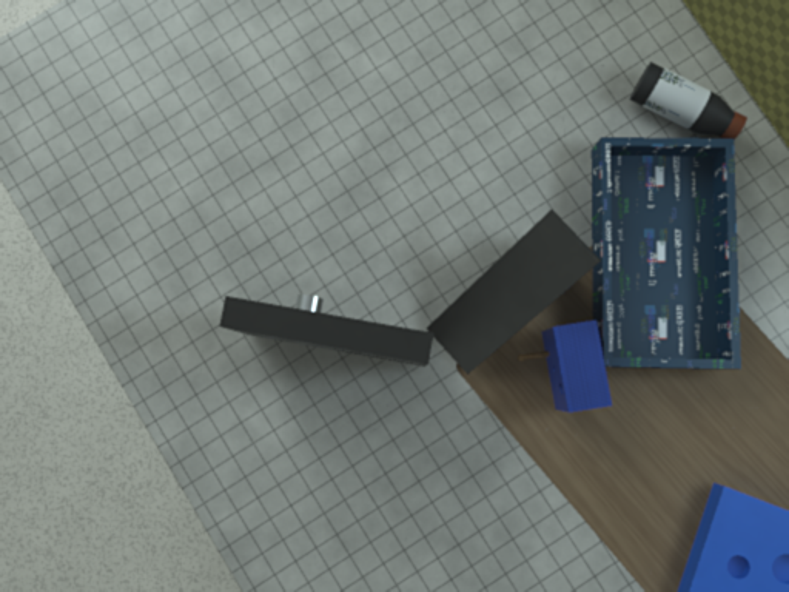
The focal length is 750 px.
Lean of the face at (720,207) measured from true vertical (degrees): 3
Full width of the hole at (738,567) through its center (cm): 2.3
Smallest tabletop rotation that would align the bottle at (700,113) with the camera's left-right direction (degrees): 28
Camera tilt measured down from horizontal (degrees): 84
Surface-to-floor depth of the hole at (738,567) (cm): 1.0
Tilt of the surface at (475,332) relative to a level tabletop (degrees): 35
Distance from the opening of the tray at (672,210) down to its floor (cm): 3.3
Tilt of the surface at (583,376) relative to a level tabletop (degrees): 0
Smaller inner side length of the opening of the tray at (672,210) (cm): 11.7
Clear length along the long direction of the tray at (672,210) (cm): 21.7
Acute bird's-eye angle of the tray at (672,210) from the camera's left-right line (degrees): 89
